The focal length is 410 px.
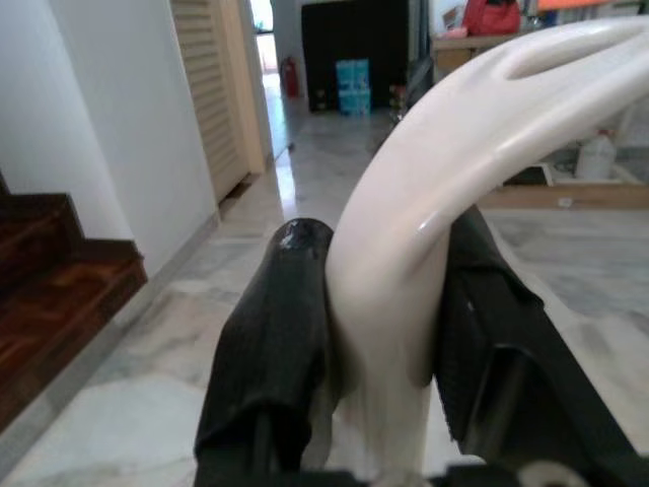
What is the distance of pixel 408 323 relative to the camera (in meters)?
0.07

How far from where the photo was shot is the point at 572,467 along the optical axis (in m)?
0.07

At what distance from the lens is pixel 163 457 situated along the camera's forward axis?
0.89m

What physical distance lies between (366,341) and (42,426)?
1.20 meters

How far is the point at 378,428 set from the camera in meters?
0.08

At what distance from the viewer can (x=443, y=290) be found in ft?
0.22

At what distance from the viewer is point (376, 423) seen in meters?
0.08

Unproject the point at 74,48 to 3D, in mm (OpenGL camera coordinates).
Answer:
(-644, 486, -1054)

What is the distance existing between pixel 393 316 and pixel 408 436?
36 millimetres

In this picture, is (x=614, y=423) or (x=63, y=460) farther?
(x=63, y=460)

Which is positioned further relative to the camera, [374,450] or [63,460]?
[63,460]

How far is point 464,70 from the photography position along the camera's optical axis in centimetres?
7.4

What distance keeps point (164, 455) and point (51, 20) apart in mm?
1052

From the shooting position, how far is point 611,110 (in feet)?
0.24

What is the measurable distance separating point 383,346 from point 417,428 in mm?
32

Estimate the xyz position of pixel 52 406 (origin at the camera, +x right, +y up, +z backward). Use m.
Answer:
(-0.659, -0.408, -0.988)

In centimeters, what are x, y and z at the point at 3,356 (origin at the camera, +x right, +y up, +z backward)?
(-73.9, -27.4, -94.3)

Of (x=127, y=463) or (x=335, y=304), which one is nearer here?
(x=335, y=304)

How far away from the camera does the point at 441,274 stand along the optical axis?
2.57 inches

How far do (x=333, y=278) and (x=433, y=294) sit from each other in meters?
0.02
